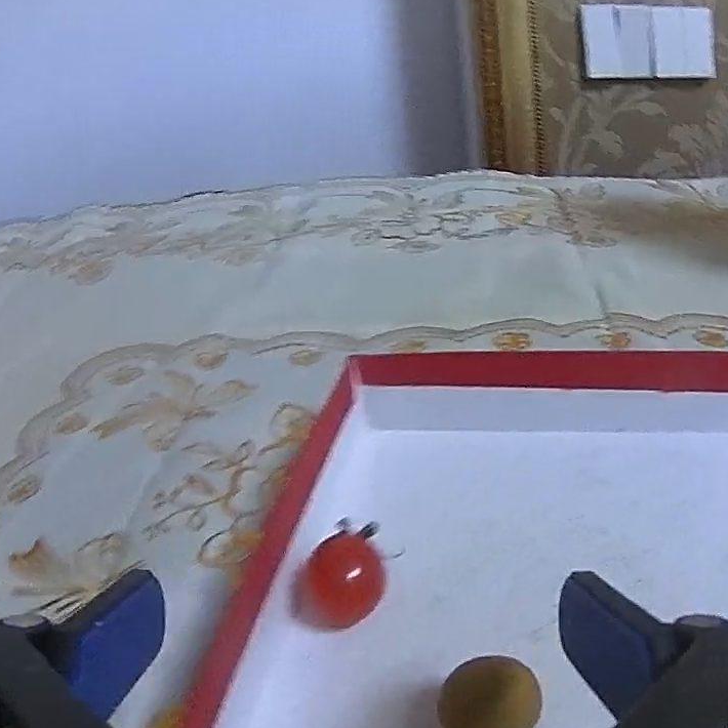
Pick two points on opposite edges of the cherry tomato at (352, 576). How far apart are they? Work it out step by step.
Real span ≈ 2.7 cm
Opposite edges: (297, 570), (385, 580)
Span in pixels = √((385 − 297)² + (580 − 570)²) = 89 px
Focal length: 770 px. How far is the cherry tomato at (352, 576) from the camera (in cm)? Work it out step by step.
Depth = focal length × real span / span in pixels = 770 × 2.7 / 89 = 23.4 cm
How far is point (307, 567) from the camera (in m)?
0.23
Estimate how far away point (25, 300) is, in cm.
51.7
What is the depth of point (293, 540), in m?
0.24
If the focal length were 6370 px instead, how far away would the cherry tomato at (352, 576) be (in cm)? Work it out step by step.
Depth = focal length × real span / span in pixels = 6370 × 2.7 / 89 = 193.2 cm
